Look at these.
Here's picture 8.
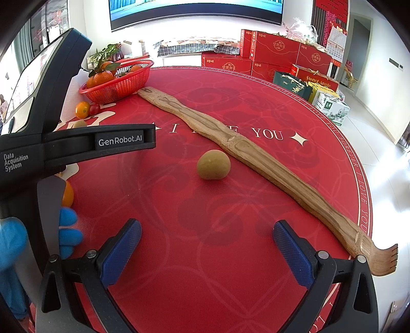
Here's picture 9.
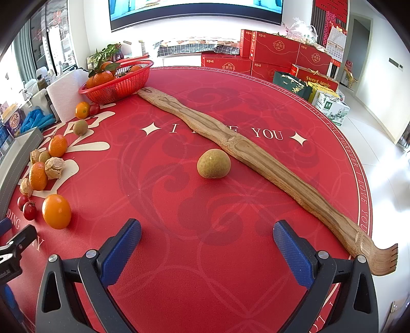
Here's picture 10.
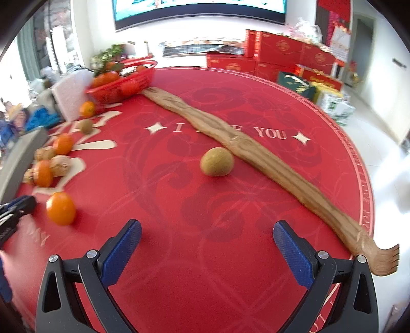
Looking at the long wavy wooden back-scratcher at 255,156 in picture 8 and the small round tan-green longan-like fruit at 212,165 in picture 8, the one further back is the long wavy wooden back-scratcher.
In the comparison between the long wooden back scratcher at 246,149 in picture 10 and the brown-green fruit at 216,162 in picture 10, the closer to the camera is the brown-green fruit.
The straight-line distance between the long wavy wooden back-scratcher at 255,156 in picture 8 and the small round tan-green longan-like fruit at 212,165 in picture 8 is 1.9 inches.
